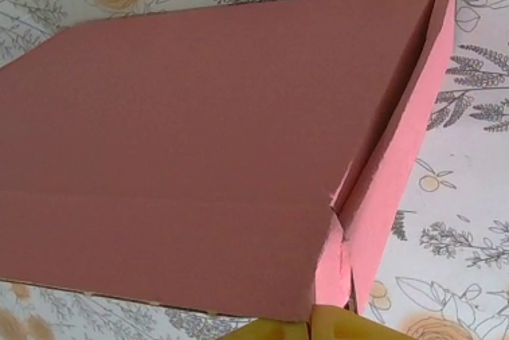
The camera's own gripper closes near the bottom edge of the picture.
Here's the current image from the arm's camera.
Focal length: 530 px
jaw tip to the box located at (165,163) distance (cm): 6
